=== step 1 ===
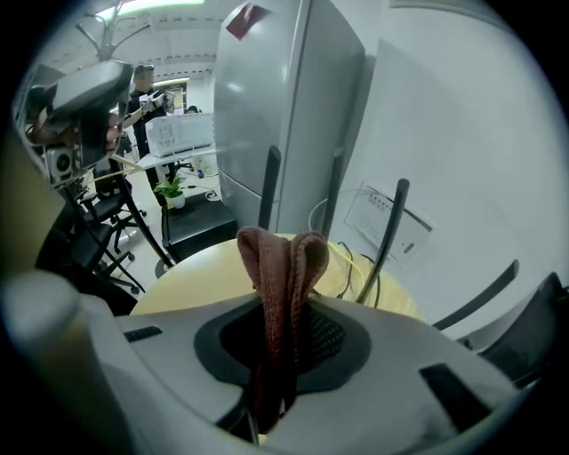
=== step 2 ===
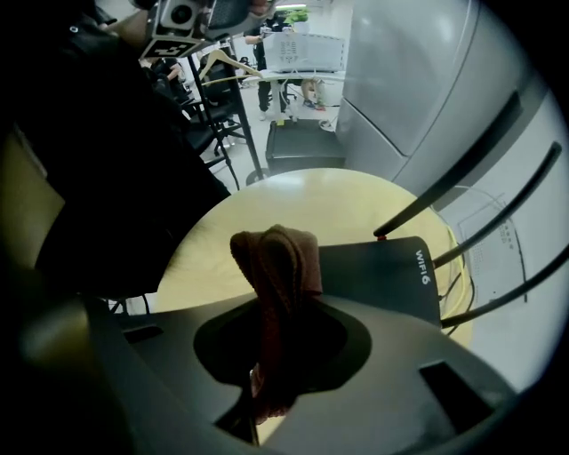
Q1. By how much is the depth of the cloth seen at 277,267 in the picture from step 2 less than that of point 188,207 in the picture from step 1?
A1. 63.4 cm

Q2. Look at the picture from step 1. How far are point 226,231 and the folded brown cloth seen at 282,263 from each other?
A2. 69.4 cm

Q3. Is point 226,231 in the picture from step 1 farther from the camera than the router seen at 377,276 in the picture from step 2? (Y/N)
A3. Y

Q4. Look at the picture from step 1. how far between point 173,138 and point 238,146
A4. 55.7 cm

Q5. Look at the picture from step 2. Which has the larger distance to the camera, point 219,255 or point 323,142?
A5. Point 323,142

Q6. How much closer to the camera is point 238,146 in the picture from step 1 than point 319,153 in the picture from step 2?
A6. 9.8 cm

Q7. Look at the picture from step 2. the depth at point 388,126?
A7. 30.8 cm

